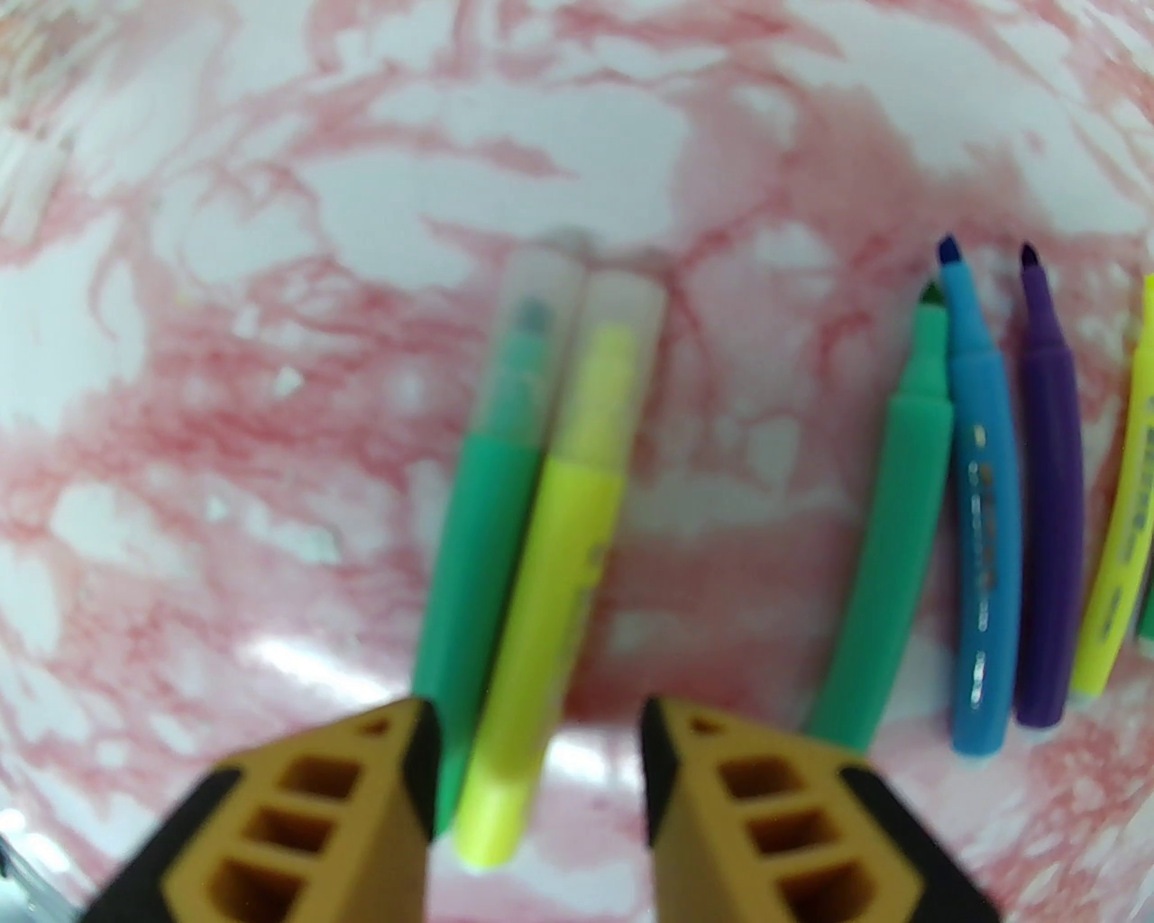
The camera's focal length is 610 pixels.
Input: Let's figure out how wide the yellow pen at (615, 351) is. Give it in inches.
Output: 0.6 in
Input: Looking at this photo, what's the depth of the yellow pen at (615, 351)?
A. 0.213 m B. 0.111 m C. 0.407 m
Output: B. 0.111 m
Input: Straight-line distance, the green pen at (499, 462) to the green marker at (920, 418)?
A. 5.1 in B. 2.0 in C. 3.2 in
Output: C. 3.2 in
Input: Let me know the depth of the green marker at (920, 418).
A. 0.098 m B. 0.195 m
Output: A. 0.098 m
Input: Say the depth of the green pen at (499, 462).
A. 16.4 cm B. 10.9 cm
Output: B. 10.9 cm
